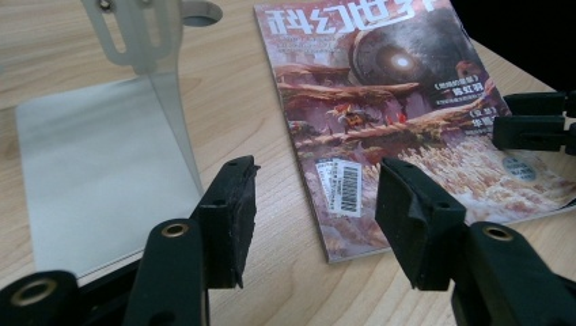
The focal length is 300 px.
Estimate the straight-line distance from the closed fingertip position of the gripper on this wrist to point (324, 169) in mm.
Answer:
78

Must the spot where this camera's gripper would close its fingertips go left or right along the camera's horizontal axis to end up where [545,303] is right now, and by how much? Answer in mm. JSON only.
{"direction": "right", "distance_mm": 33}

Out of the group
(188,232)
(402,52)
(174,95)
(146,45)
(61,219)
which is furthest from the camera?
(402,52)

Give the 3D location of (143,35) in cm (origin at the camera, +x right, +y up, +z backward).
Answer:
(-9.5, 8.4, -19.2)

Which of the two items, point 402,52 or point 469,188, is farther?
point 402,52

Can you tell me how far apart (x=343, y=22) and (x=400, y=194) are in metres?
0.256

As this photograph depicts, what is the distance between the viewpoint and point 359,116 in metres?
0.224

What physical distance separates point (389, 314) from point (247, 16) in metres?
0.284

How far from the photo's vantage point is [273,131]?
0.705ft

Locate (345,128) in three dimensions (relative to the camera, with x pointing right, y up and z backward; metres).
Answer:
(0.042, 0.026, -0.215)

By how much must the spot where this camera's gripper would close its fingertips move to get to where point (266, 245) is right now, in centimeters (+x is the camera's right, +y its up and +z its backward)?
(-2.2, -3.8, -5.2)

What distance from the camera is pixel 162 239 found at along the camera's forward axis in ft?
0.213

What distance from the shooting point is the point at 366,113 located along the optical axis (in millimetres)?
227

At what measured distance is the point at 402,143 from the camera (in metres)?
0.212

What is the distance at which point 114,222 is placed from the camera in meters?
0.161

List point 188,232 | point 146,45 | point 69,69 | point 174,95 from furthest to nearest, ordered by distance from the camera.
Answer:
point 69,69
point 146,45
point 174,95
point 188,232

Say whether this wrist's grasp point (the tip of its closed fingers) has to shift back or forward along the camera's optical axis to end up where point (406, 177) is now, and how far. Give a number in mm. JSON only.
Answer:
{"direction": "back", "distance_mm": 27}

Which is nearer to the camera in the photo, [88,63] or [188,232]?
[188,232]

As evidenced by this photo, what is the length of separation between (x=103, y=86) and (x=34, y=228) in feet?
0.364

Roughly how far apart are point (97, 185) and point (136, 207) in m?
0.028

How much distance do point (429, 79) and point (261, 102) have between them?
5.91 inches

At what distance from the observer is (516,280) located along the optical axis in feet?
0.173

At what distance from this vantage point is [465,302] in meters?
0.067

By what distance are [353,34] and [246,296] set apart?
24.9cm

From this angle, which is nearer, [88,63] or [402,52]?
[88,63]

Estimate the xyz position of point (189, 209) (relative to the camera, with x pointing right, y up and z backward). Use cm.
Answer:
(-5.7, -2.7, -17.0)

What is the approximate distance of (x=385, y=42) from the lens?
27.9cm
